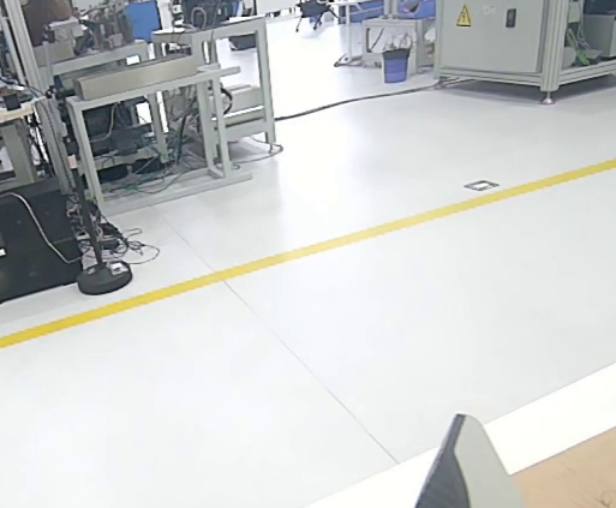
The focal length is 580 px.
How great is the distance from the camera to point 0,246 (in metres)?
2.365

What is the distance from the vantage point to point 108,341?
2.055 m

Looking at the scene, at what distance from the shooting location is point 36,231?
243.4cm

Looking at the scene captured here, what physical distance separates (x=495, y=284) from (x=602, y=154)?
1.501 meters

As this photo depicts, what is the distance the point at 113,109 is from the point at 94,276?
185.7 centimetres

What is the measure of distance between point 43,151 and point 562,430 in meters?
3.417

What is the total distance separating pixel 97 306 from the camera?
231.3 cm

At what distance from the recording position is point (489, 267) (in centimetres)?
236.3

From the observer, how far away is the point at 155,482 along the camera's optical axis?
139.6 cm

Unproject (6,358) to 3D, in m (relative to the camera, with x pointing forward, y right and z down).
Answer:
(1.983, -1.127, 0.366)

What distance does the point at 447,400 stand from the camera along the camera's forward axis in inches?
65.52

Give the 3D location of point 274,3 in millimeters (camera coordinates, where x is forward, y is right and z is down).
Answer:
(7289, -423, -2814)

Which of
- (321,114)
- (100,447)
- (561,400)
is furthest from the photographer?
(321,114)

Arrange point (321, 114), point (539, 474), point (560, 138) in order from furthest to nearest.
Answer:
point (321, 114) → point (560, 138) → point (539, 474)

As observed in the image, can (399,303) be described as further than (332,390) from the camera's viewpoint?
Yes

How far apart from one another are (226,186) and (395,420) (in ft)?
7.638

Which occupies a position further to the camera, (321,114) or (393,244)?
(321,114)

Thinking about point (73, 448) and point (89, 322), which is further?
point (89, 322)

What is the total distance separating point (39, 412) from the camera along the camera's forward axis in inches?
66.03

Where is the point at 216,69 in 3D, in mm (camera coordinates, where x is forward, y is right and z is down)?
(3552, -534, -1053)

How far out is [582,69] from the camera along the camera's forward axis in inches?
173.52

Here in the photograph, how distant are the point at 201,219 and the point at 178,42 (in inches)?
48.60

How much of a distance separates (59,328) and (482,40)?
3.786m
